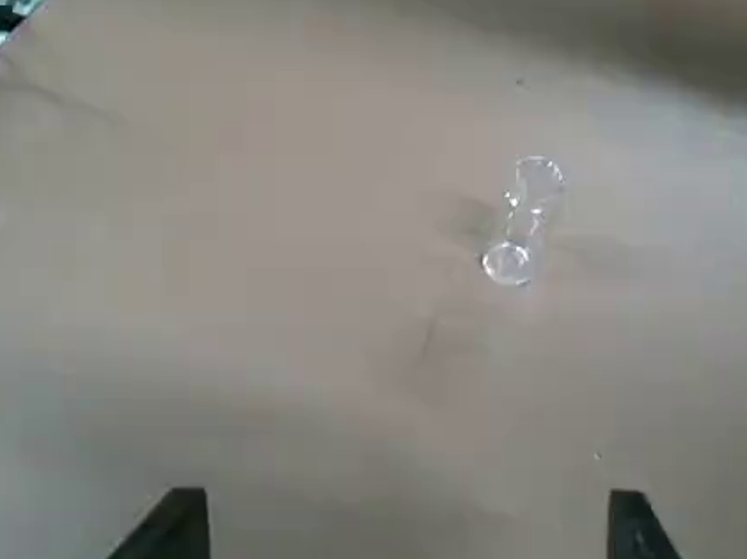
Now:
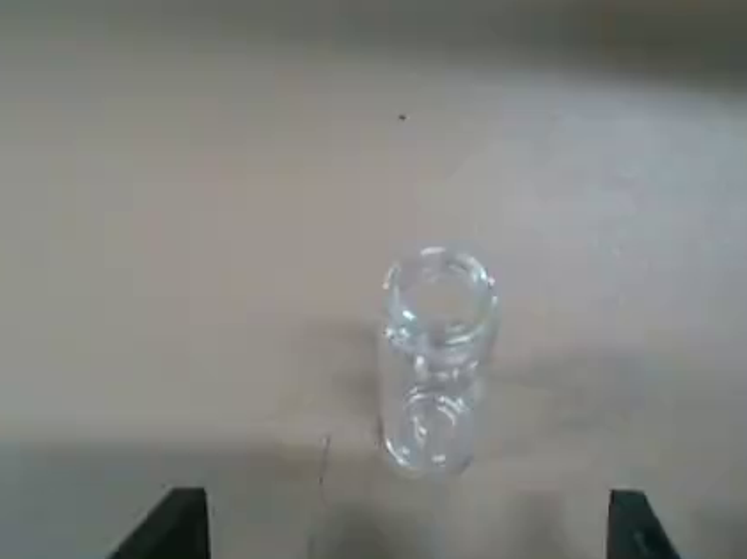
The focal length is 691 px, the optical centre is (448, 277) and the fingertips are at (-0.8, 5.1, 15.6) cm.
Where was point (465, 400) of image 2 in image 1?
[531, 248]
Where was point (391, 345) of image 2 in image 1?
[507, 202]
